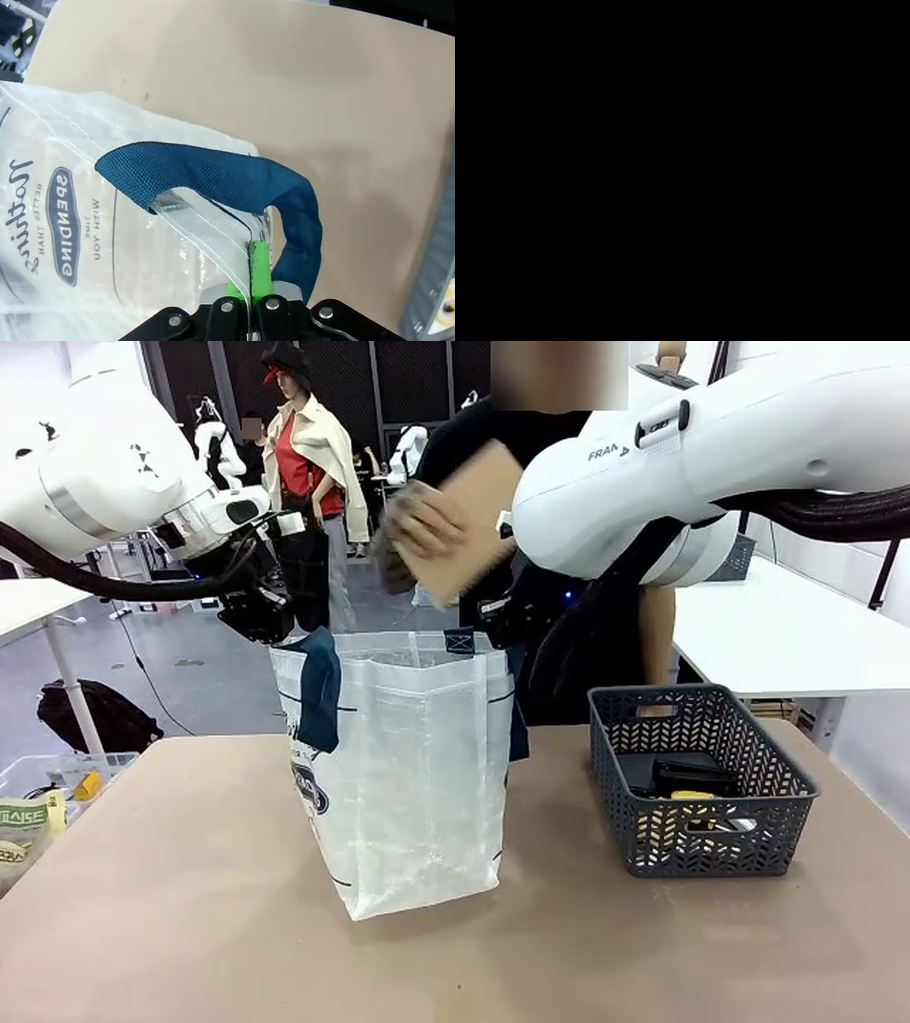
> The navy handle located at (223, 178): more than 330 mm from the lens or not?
nope
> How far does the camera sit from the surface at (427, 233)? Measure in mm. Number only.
293
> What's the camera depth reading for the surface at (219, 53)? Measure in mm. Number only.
418
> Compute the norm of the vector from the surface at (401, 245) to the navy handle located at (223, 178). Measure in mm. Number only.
258
